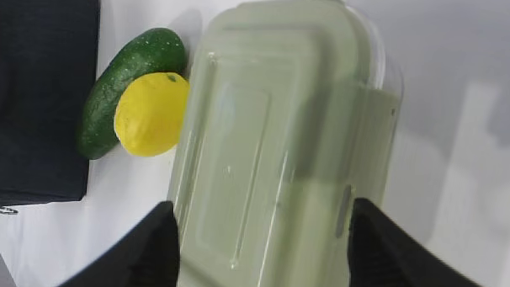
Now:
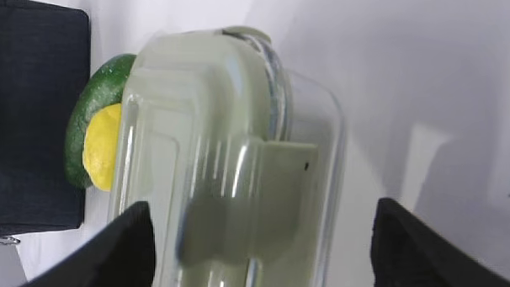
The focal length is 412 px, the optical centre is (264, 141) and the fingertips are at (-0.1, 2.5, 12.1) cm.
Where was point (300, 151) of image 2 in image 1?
[391, 97]
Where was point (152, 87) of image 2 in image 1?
[240, 46]
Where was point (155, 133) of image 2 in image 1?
[239, 87]
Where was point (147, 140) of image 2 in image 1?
[229, 94]
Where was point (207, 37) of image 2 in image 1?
[306, 3]
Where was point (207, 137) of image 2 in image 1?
[311, 85]
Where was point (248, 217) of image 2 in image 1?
[351, 148]
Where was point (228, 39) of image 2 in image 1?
[330, 3]
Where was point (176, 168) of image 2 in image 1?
[268, 115]
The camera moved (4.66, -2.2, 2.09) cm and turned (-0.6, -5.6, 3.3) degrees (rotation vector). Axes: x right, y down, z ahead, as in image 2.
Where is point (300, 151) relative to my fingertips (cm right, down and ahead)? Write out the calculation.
Same point in image 1: (391, 97)
Lens distortion: small
With the camera's turn undone = (391, 97) rotated by (0.6, 5.6, -3.3) degrees = (434, 82)
Shift in x = 434 - 300 = 134 px
Pixels from centre = 434 - 264 = 170 px
Depth = (focal length · move right - pixels from centre · move ahead) / shift = (412 · 4.66 - 170 · 2.09) / 134 = (1919.92 - 355.3) / 134 = 1564.62 / 134 = 11.7 cm
Right of the camera = (x - centre x) · depth / focal length = (300 - 264) · 11.7 / 412 = 1.0 cm
Down from the camera = (y - centre y) · depth / focal length = (151 - 141) · 11.7 / 412 = 0.3 cm
Offset = (right, down, depth) - fingertips = (1.0, 0.3, 11.7) - (-0.1, 2.5, 12.1) = (1.1, -2.2, -0.4) cm
Would closing now pinch that exact spot? no
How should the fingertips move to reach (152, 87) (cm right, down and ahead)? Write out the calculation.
Same point in image 1: (240, 46)
Lens distortion: small
With the camera's turn undone = (240, 46) rotated by (0.6, 5.6, -3.3) degrees = (275, 42)
Shift in x = 275 - 152 = 123 px
Pixels from centre = 275 - 264 = 11 px
Depth = (focal length · move right - pixels from centre · move ahead) / shift = (412 · 4.66 - 11 · 2.09) / 123 = (1919.92 - 22.99) / 123 = 1896.93 / 123 = 15.4 cm
Right of the camera = (x - centre x) · depth / focal length = (152 - 264) · 15.4 / 412 = -4.2 cm
Down from the camera = (y - centre y) · depth / focal length = (87 - 141) · 15.4 / 412 = -2.0 cm
Offset = (right, down, depth) - fingertips = (-4.2, -2.0, 15.4) - (-0.1, 2.5, 12.1) = (-4.1, -4.5, 3.3) cm
Would closing now pinch that exact spot? no
